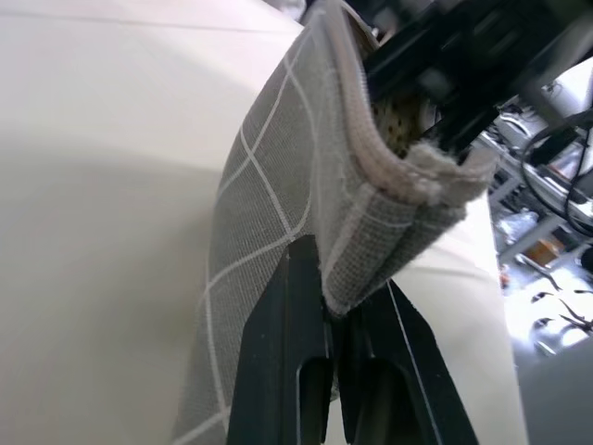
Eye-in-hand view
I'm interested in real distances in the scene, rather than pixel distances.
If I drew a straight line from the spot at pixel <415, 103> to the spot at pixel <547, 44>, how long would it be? about 1.9 in
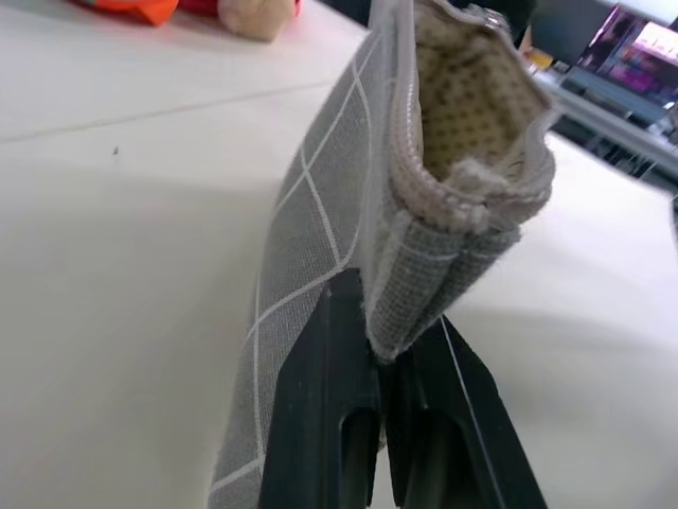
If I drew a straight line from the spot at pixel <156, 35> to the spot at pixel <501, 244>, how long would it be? about 16.8 in
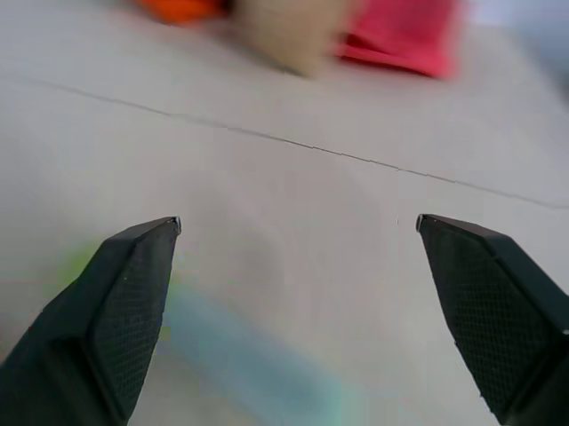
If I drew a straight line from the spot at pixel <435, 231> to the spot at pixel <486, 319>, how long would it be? about 1.2 in
